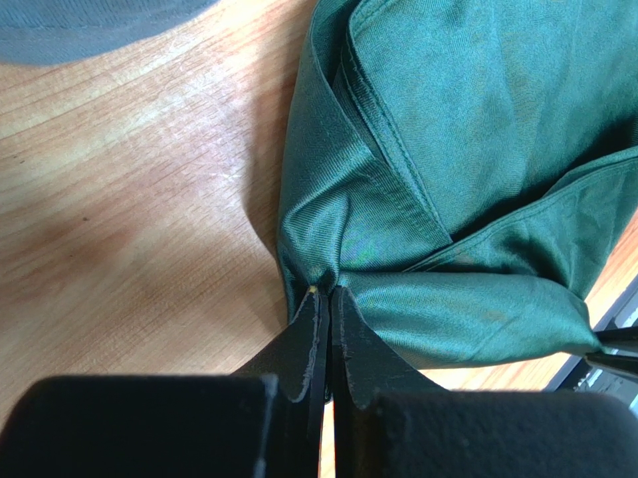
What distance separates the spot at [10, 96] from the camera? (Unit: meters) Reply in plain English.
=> The range from the camera to the spot at [10, 96] is 0.097 meters.
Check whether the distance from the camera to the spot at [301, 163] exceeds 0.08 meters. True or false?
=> True.
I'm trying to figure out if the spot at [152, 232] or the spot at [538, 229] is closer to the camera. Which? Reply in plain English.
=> Of the spot at [538, 229] and the spot at [152, 232], the one nearer the lens is the spot at [152, 232].
